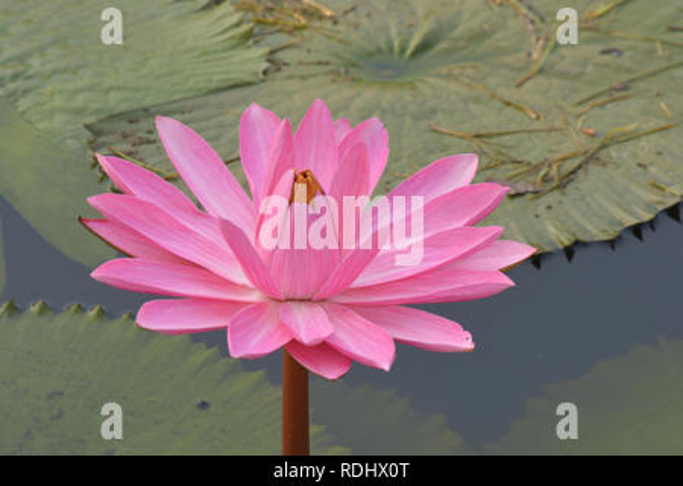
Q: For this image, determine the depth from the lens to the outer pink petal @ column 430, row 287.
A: Depth: 48.7 cm.
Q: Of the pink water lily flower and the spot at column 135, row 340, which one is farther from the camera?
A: The farther one is the spot at column 135, row 340.
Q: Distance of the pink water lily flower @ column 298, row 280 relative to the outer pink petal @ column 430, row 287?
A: I get 5.1 cm.
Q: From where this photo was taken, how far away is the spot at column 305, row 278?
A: Approximately 47.6 cm.
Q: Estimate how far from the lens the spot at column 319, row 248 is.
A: Maybe 47.4 cm.
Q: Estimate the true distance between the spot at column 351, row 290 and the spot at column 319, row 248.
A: Close to 2.8 cm.
